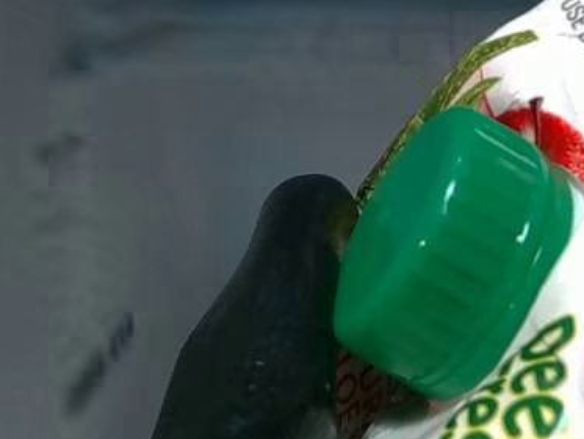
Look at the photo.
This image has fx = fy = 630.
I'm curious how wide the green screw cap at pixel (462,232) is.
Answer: 21 mm.
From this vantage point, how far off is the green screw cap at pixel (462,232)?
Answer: 62 mm.
